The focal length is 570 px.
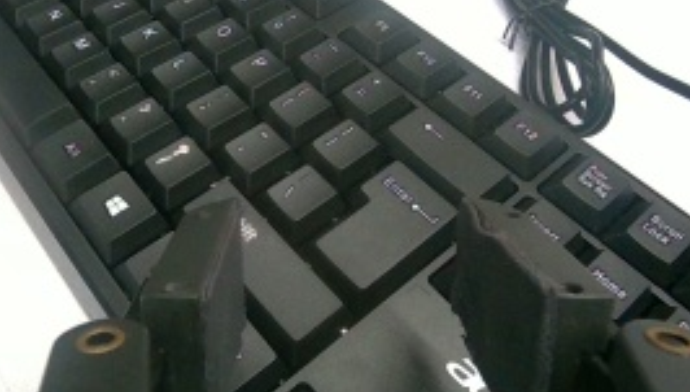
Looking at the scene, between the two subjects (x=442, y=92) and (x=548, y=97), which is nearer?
(x=442, y=92)

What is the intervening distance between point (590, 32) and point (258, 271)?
0.134 metres

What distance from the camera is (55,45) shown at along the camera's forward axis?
6.70 inches

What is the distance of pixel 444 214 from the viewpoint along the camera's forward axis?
0.141 meters

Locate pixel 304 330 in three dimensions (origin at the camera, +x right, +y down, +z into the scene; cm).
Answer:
(-0.9, 2.9, 12.2)

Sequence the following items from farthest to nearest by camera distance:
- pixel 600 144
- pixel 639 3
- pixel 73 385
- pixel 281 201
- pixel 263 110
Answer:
1. pixel 639 3
2. pixel 600 144
3. pixel 263 110
4. pixel 281 201
5. pixel 73 385

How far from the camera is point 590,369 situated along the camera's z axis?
0.072 metres

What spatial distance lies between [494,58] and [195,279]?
16.9cm

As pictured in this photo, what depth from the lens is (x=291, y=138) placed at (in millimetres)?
155

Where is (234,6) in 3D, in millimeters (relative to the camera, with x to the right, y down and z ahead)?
(-36, -62, 184)

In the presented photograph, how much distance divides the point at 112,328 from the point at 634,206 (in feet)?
0.428

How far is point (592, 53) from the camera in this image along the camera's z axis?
0.585ft

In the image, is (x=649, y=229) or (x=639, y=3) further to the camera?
(x=639, y=3)

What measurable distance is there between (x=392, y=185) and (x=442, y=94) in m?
0.037

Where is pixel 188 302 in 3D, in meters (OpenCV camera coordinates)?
(-0.020, 0.013, 0.069)

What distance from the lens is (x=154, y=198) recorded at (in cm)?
14.4

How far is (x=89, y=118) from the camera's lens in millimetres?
159

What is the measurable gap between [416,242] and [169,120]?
0.246ft

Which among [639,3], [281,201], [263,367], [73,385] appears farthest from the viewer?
[639,3]

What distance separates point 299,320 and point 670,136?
14.6cm

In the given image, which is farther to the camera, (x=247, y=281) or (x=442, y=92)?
(x=442, y=92)

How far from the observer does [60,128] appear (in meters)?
0.153

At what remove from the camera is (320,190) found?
0.143m
